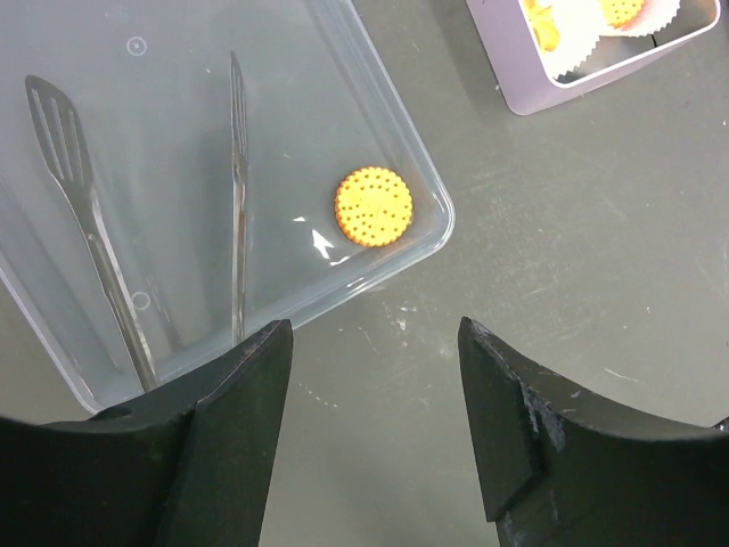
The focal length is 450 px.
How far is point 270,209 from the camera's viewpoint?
27.3 centimetres

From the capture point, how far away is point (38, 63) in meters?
0.253

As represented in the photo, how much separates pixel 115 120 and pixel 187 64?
2.11 inches

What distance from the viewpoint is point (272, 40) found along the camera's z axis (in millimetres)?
269

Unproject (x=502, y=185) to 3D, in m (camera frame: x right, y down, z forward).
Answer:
(0.087, -0.059, 0.292)

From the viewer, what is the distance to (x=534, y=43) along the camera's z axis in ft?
0.784

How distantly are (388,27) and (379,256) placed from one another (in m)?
0.145

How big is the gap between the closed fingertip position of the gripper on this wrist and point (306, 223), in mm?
142

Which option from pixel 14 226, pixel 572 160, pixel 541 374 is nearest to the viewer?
pixel 541 374

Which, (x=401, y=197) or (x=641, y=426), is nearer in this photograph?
(x=641, y=426)

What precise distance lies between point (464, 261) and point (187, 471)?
0.242m

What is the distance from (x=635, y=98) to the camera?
0.302m

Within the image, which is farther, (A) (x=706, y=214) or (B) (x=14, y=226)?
(A) (x=706, y=214)

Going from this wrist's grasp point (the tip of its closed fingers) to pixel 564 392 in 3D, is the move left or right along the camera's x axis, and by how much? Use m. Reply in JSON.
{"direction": "right", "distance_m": 0.037}

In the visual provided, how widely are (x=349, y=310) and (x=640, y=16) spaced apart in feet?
0.875

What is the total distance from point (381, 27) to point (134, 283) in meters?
0.219

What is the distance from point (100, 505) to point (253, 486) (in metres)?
0.057

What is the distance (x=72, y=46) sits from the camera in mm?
255

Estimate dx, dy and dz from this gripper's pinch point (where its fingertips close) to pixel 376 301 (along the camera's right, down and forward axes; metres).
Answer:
(0.003, -0.002, 0.135)

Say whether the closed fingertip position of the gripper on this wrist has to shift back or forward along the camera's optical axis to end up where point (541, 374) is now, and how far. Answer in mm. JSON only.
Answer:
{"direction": "back", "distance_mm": 53}

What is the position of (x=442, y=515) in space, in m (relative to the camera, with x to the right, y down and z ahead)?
(0.048, 0.162, 0.296)

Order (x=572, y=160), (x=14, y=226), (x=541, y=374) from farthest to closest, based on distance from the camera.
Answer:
(x=572, y=160), (x=14, y=226), (x=541, y=374)

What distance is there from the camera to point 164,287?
0.267 m

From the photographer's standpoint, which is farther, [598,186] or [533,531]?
[598,186]

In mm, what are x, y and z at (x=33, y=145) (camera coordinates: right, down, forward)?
(-195, -74, 254)

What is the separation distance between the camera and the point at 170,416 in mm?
71

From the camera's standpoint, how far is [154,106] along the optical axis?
26.2 centimetres
